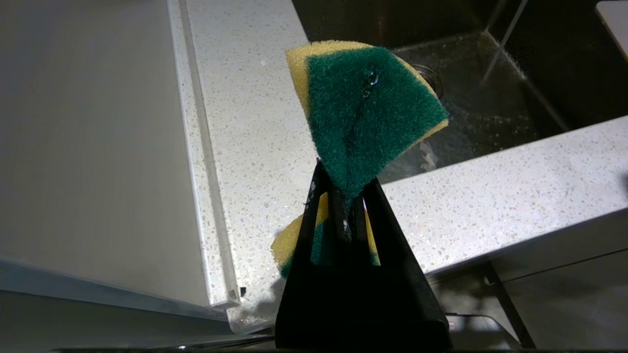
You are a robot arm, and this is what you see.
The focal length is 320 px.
nearest to cam (pixel (211, 236)|pixel (216, 82)) ... pixel (211, 236)
larger camera distance pixel (480, 246) or pixel (554, 70) ... pixel (554, 70)
pixel (216, 82)–pixel (275, 209) distance ... 19.2 centimeters
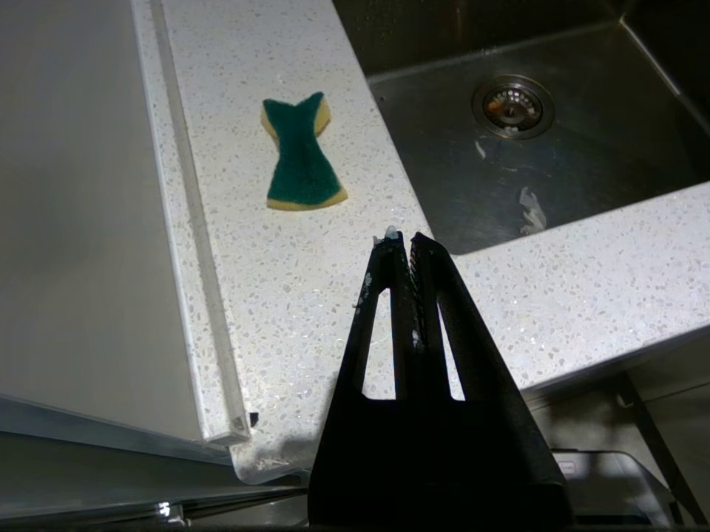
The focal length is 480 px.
nearest to cam (the countertop seen at (277, 295)|the sink seen at (558, 177)) ... the countertop
larger camera distance pixel (522, 159) or the green-and-yellow sponge seen at (301, 156) ... pixel (522, 159)
the green-and-yellow sponge seen at (301, 156)–pixel (195, 171) distance ... 8.1 centimeters
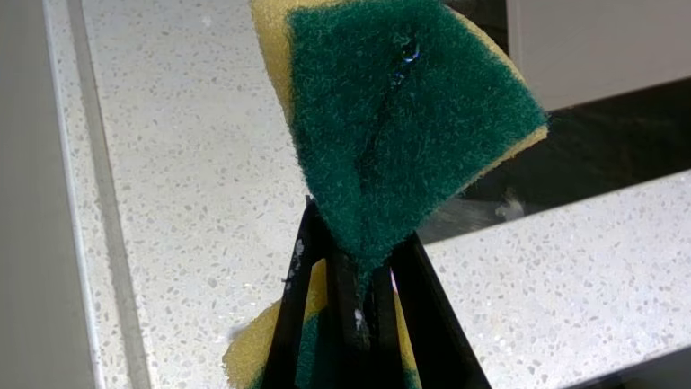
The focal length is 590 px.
nearest to cam (pixel (111, 374)|pixel (227, 165)) ... pixel (111, 374)
larger camera distance pixel (252, 64) or pixel (483, 240) ... pixel (252, 64)
pixel (227, 165)–the counter seen at (193, 139) distance ... 3.0 centimeters
